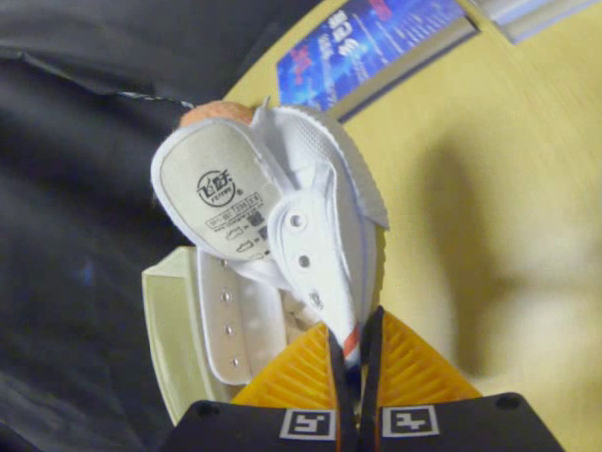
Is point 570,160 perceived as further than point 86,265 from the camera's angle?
No

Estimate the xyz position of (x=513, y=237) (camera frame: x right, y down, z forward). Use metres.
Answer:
(0.160, 0.014, 0.211)

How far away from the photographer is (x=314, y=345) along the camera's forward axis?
0.389ft

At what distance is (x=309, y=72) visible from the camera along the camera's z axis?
1.213 feet

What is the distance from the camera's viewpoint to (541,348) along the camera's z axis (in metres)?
0.185

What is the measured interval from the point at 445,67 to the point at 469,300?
24.9 centimetres

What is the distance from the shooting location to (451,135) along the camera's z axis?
10.04 inches

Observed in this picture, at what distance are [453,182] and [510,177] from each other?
0.052 metres

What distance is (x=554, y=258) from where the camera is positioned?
0.605 ft

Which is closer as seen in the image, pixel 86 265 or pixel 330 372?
pixel 330 372

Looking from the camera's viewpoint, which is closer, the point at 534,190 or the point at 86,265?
the point at 534,190

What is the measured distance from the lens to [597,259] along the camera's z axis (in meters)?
0.157

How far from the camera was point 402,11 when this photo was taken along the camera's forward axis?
0.861ft

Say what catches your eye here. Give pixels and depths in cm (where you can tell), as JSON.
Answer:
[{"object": "yellow table", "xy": [507, 153], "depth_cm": 21.4}, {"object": "storage box", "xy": [173, 332]}, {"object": "white shoe", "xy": [298, 218]}, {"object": "blue book", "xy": [368, 38], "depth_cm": 29.7}]

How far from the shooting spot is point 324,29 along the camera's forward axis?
0.363 m

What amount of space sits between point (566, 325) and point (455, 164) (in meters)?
0.181

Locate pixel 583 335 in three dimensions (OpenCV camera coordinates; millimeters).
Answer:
(198, 102, 159)

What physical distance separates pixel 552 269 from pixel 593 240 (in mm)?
40
